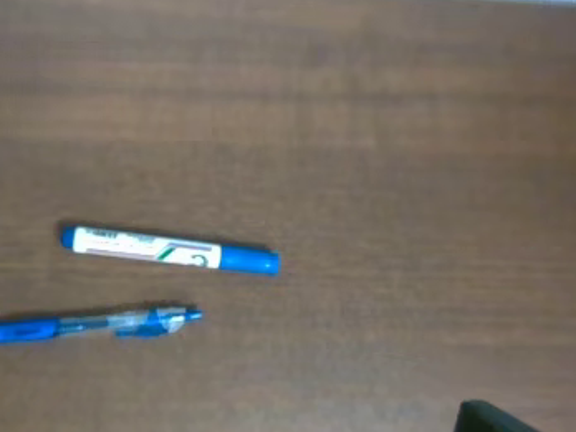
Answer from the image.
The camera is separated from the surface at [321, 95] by 0.415 m.
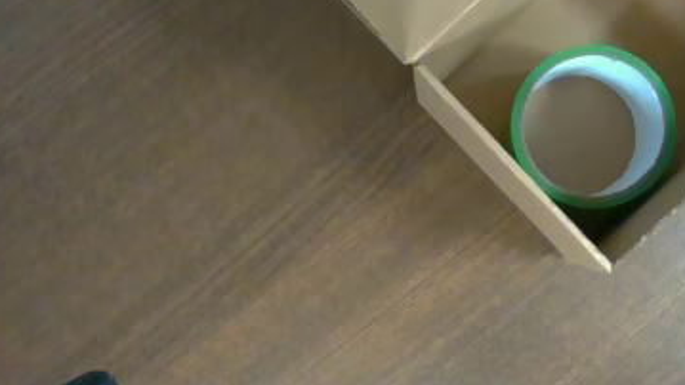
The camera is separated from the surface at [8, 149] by 0.429 m.
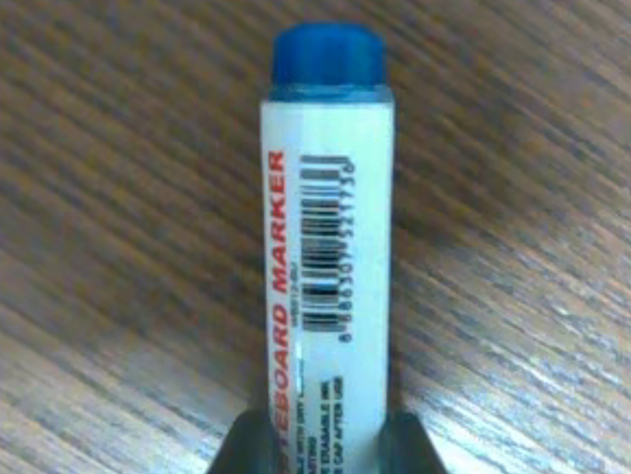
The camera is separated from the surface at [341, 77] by 0.073 m.
